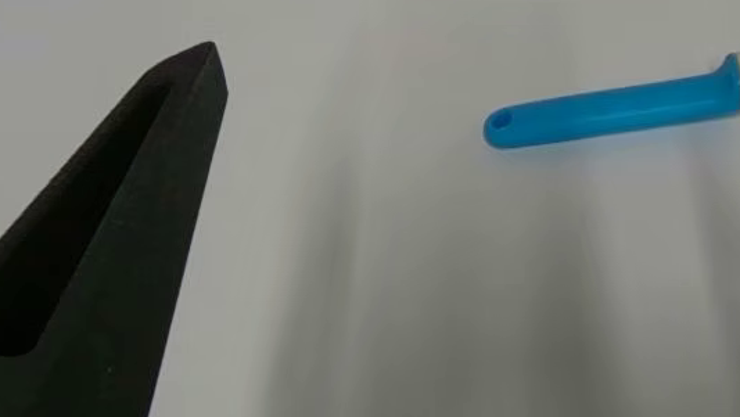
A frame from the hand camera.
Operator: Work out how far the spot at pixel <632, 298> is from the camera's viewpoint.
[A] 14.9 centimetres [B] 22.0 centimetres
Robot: B
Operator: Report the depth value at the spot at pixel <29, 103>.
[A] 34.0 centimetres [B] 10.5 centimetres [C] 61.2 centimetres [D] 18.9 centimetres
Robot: A
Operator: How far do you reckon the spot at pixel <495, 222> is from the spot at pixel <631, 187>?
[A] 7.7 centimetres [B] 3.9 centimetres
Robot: B
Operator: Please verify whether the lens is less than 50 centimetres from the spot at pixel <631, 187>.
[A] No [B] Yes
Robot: B
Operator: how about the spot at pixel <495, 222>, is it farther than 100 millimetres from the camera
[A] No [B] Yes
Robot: B
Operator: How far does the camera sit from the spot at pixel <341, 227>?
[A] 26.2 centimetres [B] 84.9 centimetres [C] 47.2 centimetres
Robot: A
